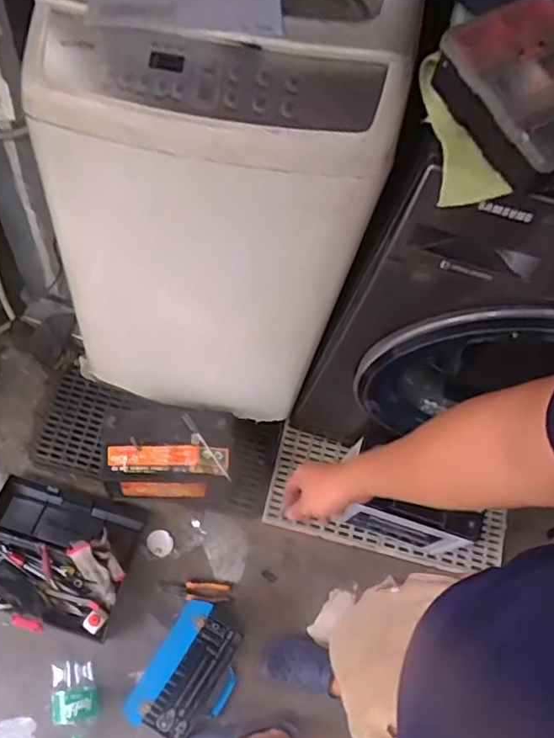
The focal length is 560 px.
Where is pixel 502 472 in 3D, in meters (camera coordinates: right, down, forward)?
(0.178, 0.092, 0.480)

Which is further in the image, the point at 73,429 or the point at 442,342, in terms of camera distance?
the point at 73,429

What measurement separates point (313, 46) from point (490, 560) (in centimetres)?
114.1

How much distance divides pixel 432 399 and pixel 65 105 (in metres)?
0.850

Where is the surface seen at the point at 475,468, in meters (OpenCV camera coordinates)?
(0.163, 0.092, 0.498)

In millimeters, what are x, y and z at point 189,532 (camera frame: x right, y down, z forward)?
(-215, 413, 1323)

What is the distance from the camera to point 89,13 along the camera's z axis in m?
0.821

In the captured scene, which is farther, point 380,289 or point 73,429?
point 73,429

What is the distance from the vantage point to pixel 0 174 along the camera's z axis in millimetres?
1267

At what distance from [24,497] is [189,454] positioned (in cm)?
47.7

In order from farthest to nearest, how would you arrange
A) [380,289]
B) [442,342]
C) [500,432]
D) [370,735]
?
1. [380,289]
2. [442,342]
3. [370,735]
4. [500,432]

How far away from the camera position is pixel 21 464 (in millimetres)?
1355

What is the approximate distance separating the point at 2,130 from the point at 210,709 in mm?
1298

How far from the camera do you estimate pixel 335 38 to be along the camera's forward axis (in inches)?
33.11

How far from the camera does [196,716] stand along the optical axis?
1118mm

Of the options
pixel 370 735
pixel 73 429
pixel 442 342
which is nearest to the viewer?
pixel 370 735

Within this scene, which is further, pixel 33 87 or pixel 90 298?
pixel 90 298

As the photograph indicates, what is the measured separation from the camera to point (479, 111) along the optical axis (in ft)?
2.538

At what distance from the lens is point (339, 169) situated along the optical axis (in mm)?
859

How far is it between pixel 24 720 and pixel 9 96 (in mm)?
1291

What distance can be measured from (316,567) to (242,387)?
1.638 ft

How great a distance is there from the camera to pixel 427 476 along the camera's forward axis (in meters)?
0.545

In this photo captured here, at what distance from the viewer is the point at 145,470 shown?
1.189 m
